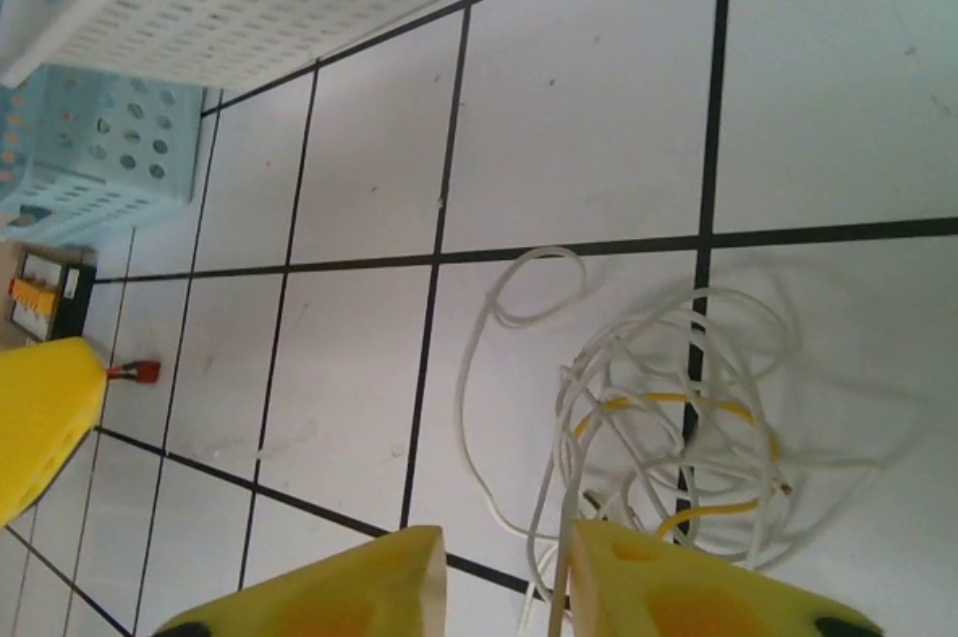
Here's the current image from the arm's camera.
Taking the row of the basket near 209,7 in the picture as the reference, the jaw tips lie below it.
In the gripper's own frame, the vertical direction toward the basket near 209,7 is up.
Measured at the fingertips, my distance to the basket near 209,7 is 0.22 metres.
